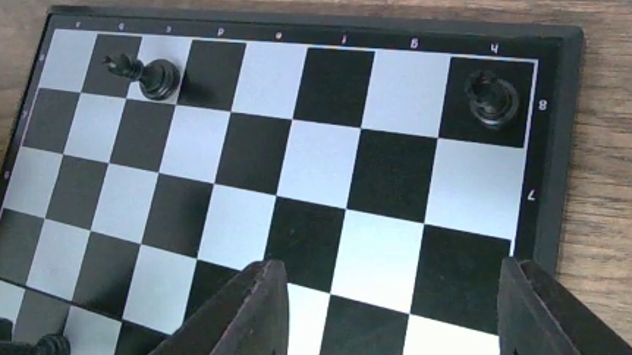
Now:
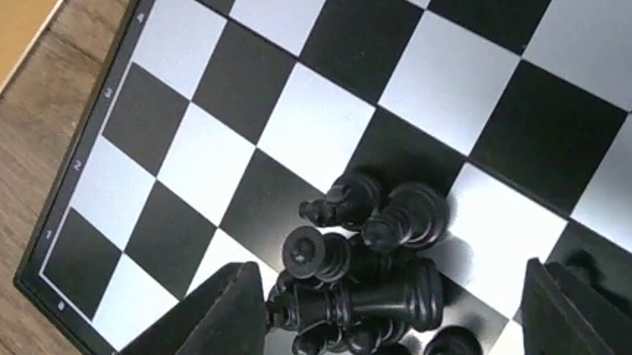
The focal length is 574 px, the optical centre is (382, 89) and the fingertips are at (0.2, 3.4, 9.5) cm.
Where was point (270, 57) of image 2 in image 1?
[54, 308]
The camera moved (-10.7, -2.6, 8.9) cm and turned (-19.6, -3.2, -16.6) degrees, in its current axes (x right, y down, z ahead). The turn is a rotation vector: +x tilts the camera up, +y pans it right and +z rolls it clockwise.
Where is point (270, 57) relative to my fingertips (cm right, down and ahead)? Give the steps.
In image 1: (54, 308)
Lens distortion: small
Without the rotation = (54, 308) rotated by (19.6, 3.2, 16.6) degrees = (89, 12)
Disparity in x = 89 − 270 = -181 px
Pixels from centre = 89 − 382 = -293 px
Depth = (focal length × move right − pixels from centre × move ahead) ÷ disparity = (574 × (-10.7) − (-293) × 8.9) ÷ (-181) = (-6141.8 − (-2607.7)) ÷ (-181) = -3534.1 ÷ (-181) = 19.5 cm
Right of the camera = (x − centre x) × depth ÷ focal length = (270 − 382) × 19.5 ÷ 574 = -3.8 cm
Down from the camera = (y − centre y) × depth ÷ focal length = (57 − 89) × 19.5 ÷ 574 = -1.1 cm
Offset = (right, down, depth) − fingertips = (-3.8, -1.1, 19.5) − (0.2, 3.4, 9.5) = (-4.0, -4.5, 10.0) cm
Would the fingertips close on that exact spot? no
